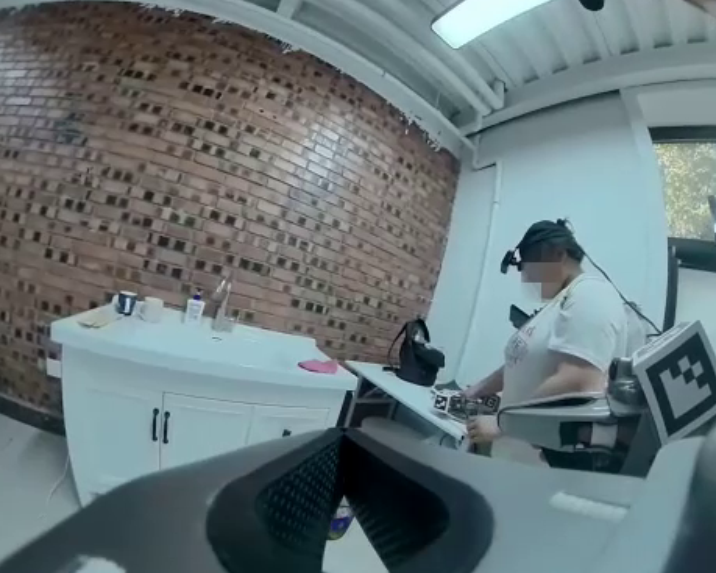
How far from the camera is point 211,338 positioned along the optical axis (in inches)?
33.26

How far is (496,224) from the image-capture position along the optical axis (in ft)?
5.00

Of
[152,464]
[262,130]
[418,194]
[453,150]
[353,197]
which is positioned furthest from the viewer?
[453,150]

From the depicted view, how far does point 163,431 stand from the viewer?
51.8cm

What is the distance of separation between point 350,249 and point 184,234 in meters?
0.87

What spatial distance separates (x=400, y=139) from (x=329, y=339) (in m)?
1.43

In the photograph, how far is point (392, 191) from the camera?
1524 mm

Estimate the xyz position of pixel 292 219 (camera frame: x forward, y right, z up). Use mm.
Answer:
(1192, -336, 354)

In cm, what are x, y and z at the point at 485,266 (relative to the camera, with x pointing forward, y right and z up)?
(148.3, 84.7, 14.8)

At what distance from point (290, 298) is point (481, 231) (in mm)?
1387

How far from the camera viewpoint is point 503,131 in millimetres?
1641

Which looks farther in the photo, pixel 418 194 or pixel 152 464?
pixel 418 194

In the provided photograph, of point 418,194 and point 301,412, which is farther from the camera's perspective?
point 418,194

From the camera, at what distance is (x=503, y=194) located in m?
1.53

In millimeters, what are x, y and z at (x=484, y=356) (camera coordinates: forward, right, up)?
(1331, 789, -418)

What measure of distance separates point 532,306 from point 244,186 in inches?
65.80

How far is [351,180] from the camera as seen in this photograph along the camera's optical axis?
136.4 cm

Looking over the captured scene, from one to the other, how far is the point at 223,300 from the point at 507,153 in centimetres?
214.5

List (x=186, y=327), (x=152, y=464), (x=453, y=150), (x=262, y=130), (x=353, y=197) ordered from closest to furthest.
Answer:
(x=152, y=464) → (x=186, y=327) → (x=262, y=130) → (x=353, y=197) → (x=453, y=150)

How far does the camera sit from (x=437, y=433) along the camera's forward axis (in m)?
0.91

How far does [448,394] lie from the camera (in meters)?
0.80

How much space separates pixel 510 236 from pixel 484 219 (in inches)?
10.50
